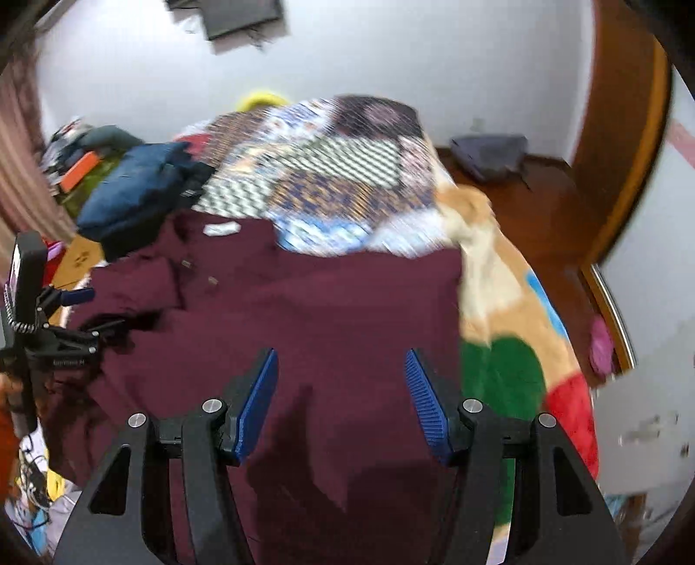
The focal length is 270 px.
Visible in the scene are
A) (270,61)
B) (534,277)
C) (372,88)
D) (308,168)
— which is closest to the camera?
(534,277)

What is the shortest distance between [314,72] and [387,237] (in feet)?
4.249

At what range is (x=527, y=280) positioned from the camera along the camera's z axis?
267mm

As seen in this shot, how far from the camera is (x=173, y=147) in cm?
39.9

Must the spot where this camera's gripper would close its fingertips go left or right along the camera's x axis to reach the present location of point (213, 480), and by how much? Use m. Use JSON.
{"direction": "left", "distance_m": 0.030}

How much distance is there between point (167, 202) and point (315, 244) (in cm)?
27.3

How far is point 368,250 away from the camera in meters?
0.284

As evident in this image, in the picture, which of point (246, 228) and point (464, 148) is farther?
point (464, 148)

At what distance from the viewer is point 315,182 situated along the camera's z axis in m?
0.436

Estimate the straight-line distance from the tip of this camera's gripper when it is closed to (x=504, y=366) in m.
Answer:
0.148

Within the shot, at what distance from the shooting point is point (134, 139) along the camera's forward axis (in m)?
1.116

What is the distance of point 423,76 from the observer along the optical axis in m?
1.047

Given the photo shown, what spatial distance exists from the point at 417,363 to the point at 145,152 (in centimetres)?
64.0

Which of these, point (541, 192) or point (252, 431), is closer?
point (252, 431)

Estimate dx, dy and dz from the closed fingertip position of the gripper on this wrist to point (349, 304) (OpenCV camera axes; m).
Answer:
(0.006, -0.025, 0.065)

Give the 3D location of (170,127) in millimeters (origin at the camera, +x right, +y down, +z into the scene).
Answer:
(-1032, -980, 1177)

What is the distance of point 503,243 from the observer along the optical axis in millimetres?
316

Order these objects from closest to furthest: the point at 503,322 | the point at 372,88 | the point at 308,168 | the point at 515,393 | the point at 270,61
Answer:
the point at 515,393, the point at 503,322, the point at 308,168, the point at 270,61, the point at 372,88

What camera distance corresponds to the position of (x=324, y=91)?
3.759 feet

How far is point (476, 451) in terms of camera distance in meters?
0.052

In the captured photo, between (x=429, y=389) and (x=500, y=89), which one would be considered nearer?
(x=429, y=389)

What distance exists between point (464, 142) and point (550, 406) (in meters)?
1.418

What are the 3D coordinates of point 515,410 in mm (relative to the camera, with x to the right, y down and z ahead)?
(132, 92, 156)

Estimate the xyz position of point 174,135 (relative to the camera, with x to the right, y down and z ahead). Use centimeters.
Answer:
(-102.0, -94.1, 122.7)

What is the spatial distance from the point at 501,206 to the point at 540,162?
32.60 inches

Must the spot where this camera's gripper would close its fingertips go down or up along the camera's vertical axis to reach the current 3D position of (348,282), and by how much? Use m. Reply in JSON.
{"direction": "up", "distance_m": 0.040}

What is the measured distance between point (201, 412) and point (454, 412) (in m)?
0.075
